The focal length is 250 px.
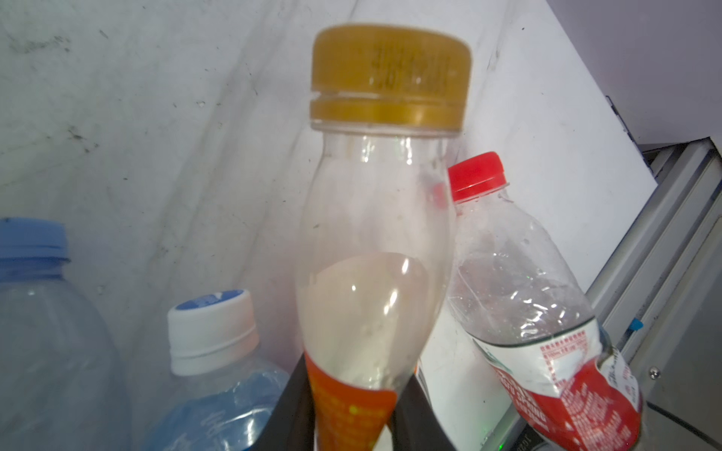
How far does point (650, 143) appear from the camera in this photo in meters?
0.26

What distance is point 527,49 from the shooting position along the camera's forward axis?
0.18m

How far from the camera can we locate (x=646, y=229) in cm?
21.5

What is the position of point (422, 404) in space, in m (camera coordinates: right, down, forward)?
(0.018, 0.046, 0.068)

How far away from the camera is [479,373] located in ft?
0.56

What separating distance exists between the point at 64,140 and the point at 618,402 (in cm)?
29.0

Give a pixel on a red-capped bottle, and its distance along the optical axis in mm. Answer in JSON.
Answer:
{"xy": [519, 292], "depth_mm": 129}

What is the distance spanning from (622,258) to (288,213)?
0.27 meters

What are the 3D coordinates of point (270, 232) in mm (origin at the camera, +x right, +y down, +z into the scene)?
(-46, 5, 139)

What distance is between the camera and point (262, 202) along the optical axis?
13.8 centimetres

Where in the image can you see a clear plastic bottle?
[371, 234]

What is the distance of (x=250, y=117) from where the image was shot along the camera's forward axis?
0.451 ft

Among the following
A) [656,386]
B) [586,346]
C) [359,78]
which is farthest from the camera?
[656,386]

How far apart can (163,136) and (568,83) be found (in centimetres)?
27.4

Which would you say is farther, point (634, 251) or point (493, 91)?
point (634, 251)

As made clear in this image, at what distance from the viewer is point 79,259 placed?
118 mm

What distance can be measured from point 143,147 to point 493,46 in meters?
0.22

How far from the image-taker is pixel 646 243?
8.43 inches

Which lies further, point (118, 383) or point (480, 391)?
point (480, 391)
